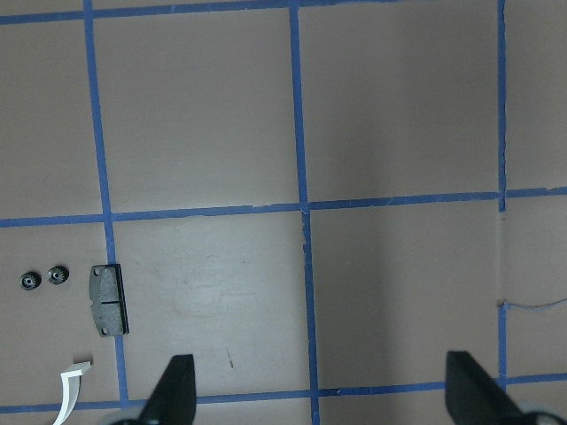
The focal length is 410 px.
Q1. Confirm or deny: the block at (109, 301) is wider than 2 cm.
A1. yes

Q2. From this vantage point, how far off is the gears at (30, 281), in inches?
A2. 19.6 in

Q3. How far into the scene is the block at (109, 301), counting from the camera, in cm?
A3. 49.8 cm

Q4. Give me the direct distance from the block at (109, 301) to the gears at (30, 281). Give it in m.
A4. 0.100 m

